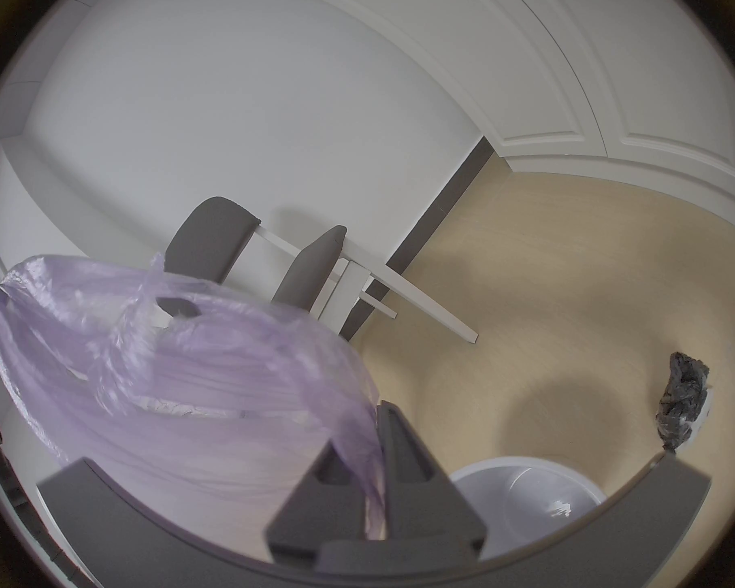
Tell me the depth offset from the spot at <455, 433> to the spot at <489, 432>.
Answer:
My estimate is -5.9 cm.
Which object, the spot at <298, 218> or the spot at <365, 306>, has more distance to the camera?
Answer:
The spot at <365, 306> sits farther back.
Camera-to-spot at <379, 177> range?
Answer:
74.9 cm, roughly.
